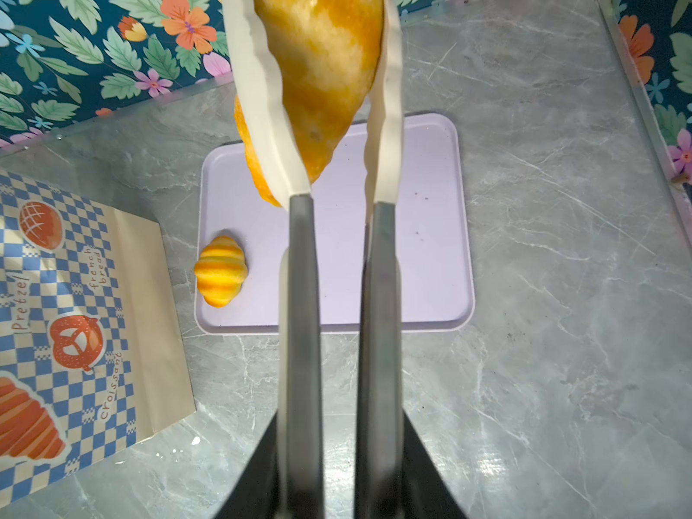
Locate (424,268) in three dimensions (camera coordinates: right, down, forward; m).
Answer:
(0.101, 0.010, 0.378)

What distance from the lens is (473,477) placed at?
13.35 inches

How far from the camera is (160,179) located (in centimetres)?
47.9

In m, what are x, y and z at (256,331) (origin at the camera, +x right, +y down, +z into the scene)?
(-0.124, 0.094, 0.405)

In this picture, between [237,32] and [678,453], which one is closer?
[237,32]

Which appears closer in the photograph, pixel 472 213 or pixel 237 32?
pixel 237 32

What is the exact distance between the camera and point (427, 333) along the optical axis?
369mm

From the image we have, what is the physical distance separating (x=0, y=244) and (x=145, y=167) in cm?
28.4

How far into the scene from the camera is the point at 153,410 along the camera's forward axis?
1.122 feet

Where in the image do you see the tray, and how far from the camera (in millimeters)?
(420, 225), 386 millimeters

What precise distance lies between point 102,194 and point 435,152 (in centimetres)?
56.0

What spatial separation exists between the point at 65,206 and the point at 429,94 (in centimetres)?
46.8

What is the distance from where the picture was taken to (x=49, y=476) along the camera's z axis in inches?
9.26

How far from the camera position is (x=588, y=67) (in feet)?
1.245

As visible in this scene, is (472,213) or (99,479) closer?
(472,213)

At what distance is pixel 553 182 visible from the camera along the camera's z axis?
1.205 ft

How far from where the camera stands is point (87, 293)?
0.293 m

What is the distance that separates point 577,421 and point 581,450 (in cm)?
2.8
